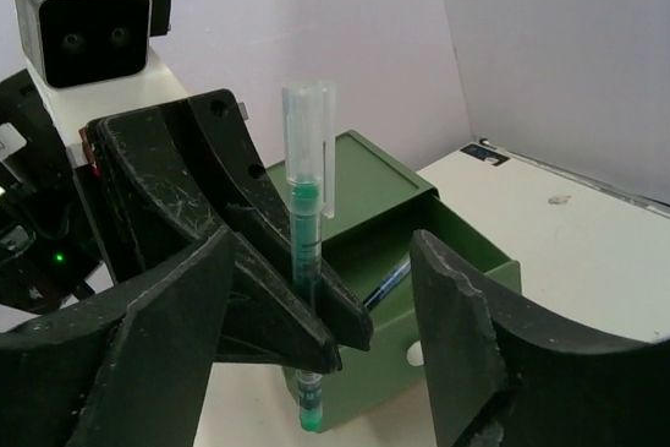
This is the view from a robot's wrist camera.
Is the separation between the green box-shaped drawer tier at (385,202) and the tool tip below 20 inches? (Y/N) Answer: Y
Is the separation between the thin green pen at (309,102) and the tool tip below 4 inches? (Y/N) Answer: Y
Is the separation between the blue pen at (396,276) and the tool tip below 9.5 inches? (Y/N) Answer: N
